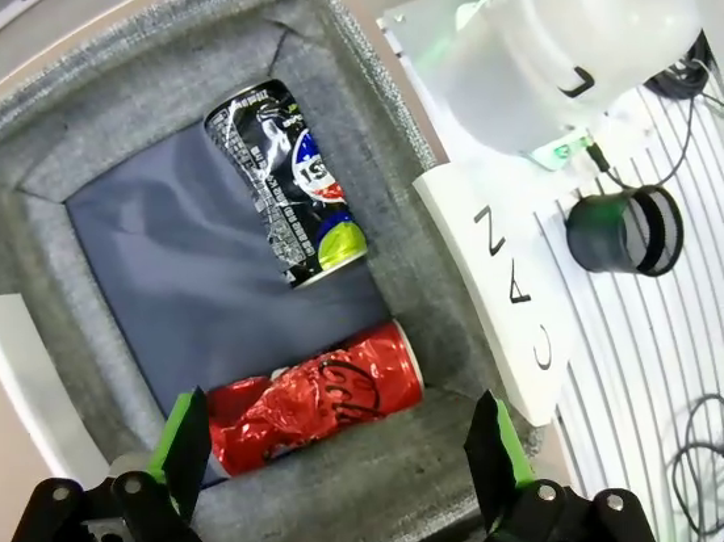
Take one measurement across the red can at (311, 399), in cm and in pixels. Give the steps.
Physical size ≈ 4.3 cm
Opposite edges: (298, 365), (326, 437)
Apparent size = √((326 - 298)² + (437 - 365)²) = 77 px
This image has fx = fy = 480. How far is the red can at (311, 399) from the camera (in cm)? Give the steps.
Distance = focal length × physical size / apparent size = 480 × 4.3 / 77 = 26.8 cm
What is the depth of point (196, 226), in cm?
28.5
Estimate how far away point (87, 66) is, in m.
0.200
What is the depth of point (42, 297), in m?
0.256
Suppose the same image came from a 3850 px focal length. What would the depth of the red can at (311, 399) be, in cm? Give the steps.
Distance = focal length × physical size / apparent size = 3850 × 4.3 / 77 = 215.0 cm
